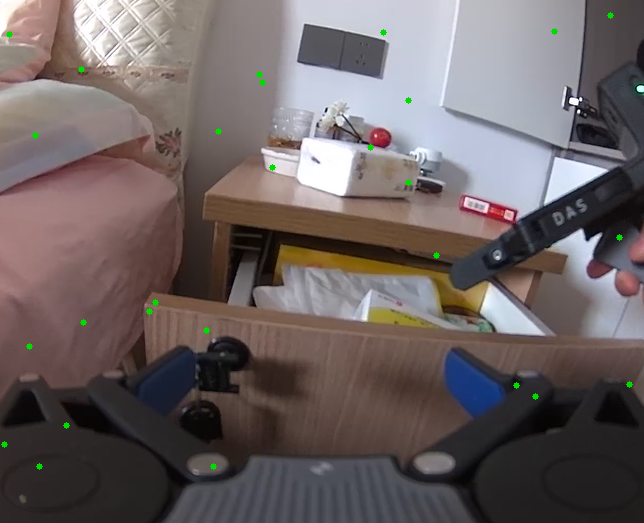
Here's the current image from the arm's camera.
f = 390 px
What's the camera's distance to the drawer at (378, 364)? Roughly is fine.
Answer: 21cm
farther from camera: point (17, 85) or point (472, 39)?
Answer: Point (472, 39)
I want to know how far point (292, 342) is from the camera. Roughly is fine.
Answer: 21cm
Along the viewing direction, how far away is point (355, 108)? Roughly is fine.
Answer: 76cm
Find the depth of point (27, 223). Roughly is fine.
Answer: 26cm
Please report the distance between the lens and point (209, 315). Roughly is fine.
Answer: 20cm
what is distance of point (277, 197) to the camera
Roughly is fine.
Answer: 37cm
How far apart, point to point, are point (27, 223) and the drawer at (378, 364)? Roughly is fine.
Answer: 31cm
